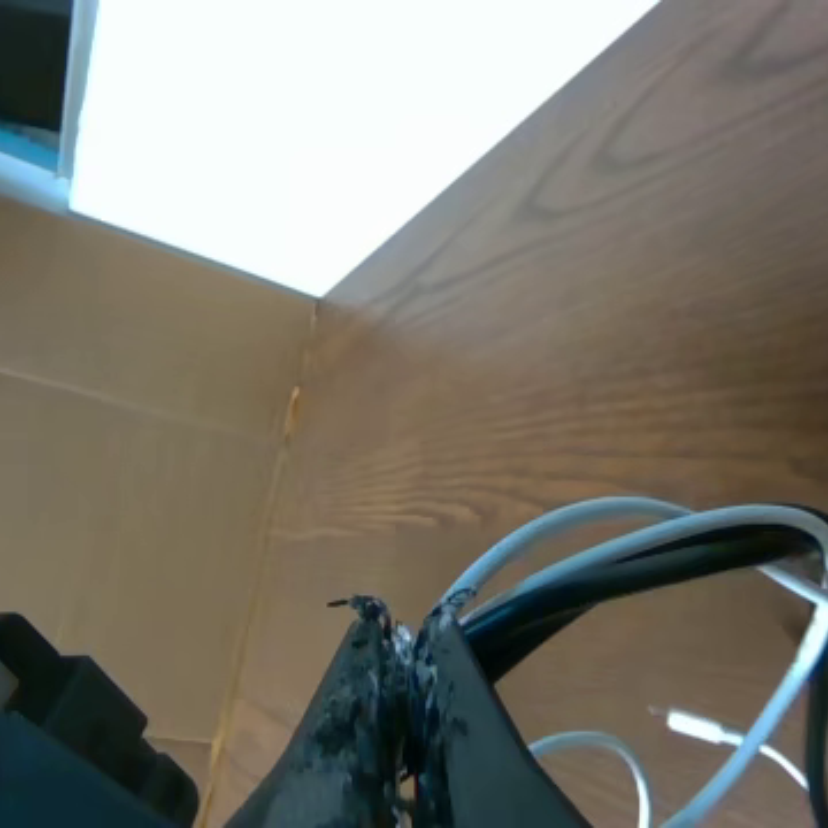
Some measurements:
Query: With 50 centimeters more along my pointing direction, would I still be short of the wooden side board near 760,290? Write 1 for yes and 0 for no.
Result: 0
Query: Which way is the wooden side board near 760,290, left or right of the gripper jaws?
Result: right
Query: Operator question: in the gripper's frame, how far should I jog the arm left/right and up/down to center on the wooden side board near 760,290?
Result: right: 17.7 centimeters, down: 2.5 centimeters
